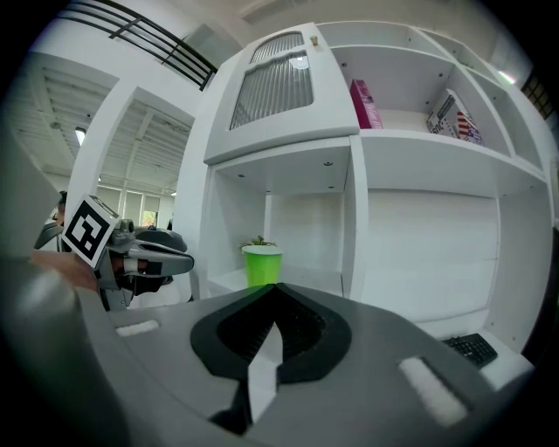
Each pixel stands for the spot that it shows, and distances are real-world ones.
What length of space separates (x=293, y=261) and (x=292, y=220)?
15.6 centimetres

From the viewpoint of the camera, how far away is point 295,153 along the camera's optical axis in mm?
184

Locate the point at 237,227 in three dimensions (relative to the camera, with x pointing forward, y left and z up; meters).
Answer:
(0.318, 0.105, -0.014)

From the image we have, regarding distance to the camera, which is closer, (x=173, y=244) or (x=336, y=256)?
(x=336, y=256)

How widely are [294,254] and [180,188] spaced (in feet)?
3.714

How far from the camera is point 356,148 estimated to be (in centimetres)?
14.5

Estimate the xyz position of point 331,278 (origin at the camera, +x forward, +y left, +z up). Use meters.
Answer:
(0.296, -0.127, -0.137)

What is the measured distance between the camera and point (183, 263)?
155 millimetres

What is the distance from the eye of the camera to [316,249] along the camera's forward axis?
45.0cm

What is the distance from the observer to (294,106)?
0.580ft

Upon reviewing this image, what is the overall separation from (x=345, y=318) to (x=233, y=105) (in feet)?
1.273

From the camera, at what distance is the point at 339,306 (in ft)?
0.226

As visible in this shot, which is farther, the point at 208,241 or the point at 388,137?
the point at 208,241

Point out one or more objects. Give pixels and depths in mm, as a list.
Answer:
- cup (262,264): 197 mm

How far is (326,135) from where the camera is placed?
0.522 feet

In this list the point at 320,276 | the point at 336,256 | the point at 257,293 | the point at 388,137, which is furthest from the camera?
the point at 336,256

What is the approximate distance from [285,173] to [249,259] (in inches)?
7.05

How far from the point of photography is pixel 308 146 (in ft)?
0.566
